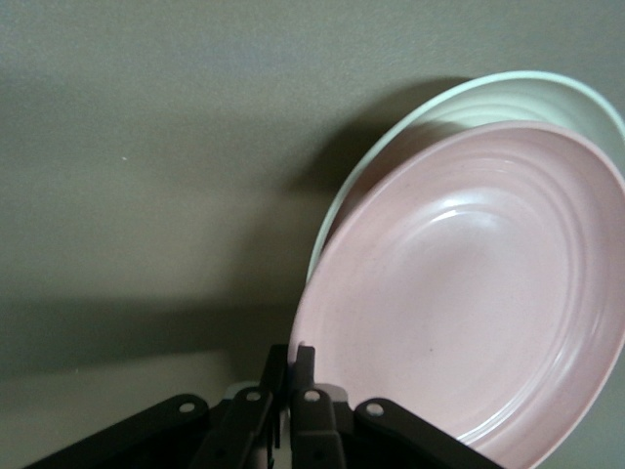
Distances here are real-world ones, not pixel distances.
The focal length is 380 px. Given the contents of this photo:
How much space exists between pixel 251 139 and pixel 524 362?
0.620ft

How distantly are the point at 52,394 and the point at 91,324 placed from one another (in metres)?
0.038

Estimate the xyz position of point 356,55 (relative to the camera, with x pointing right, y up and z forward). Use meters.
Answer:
(0.017, 0.076, 0.156)

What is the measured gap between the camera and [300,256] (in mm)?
179

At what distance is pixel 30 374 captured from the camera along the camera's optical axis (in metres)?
0.159

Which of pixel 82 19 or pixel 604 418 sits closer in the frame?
pixel 82 19

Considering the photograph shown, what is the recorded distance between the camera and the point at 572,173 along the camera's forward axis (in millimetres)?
170

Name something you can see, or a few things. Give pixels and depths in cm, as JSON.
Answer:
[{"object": "pink plate", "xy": [479, 292], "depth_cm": 19.0}, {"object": "beige plate", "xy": [488, 97], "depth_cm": 17.6}]

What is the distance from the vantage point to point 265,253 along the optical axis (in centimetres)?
17.3

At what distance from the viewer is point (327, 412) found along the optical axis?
4.34 inches

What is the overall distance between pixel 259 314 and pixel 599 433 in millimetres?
304

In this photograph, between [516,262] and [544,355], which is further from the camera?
[544,355]

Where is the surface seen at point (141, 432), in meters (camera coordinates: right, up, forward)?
(-0.046, -0.051, 0.098)

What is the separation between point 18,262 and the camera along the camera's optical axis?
0.143 metres

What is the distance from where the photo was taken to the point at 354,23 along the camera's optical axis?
0.151 meters

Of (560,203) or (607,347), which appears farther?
(607,347)

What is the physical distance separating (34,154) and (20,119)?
0.012 m

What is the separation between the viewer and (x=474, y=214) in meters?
0.175
